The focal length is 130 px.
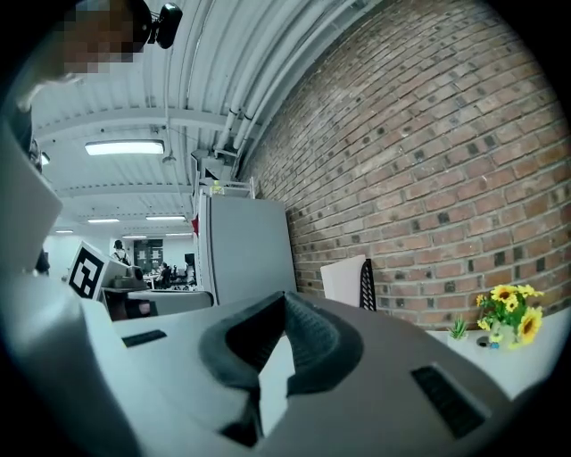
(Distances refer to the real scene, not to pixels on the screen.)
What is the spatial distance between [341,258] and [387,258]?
0.750 feet

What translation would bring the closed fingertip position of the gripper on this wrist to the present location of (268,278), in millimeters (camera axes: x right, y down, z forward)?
(-85, 243, 650)

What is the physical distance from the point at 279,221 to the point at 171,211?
3795 millimetres

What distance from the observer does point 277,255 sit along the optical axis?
0.821 metres

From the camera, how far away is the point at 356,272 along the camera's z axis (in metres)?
0.466

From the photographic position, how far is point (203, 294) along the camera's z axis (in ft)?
0.427

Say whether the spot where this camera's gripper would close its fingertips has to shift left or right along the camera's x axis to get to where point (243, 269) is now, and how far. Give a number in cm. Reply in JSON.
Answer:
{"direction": "left", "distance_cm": 21.5}

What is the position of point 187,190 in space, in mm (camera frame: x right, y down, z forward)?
(-2106, -802, 2513)

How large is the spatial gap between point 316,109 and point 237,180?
1846mm

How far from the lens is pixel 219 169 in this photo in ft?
6.191

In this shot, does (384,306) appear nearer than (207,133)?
Yes

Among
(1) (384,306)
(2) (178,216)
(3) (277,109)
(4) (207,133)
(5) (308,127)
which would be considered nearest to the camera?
(1) (384,306)

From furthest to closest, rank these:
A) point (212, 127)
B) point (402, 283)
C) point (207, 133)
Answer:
point (207, 133) > point (212, 127) > point (402, 283)

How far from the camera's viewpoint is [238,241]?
0.711m

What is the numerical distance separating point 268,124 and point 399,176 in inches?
56.81

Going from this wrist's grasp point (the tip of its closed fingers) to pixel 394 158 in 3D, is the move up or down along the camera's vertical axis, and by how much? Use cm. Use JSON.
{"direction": "up", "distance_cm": 32.3}

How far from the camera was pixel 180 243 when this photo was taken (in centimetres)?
355.4

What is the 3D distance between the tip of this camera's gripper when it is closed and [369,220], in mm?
560

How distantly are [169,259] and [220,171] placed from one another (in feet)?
10.895

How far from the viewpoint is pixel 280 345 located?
0.456m

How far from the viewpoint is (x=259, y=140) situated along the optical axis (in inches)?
58.45

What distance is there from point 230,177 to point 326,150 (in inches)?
73.53

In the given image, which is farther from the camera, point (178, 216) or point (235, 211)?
point (178, 216)

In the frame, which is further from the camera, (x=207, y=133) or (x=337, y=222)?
(x=207, y=133)

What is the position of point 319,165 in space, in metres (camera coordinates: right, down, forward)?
(0.207, -0.364, 0.739)

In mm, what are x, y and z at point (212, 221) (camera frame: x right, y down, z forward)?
(-375, -29, 655)

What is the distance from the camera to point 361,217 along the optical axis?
1.804ft
